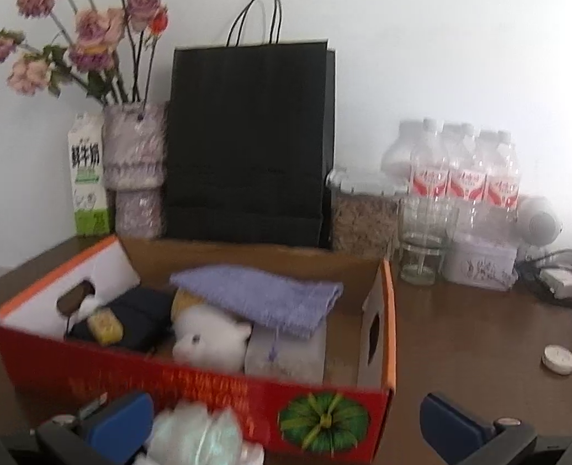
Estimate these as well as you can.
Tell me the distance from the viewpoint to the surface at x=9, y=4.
About 73.6 centimeters.
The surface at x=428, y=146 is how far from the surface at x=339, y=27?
About 24.5 centimeters.
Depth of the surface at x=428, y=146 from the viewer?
About 62.3 centimeters.
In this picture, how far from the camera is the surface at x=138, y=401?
About 10.9 centimeters.
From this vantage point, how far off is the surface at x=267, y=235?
About 63.0 centimeters.
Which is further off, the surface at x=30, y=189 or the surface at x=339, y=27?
The surface at x=30, y=189.
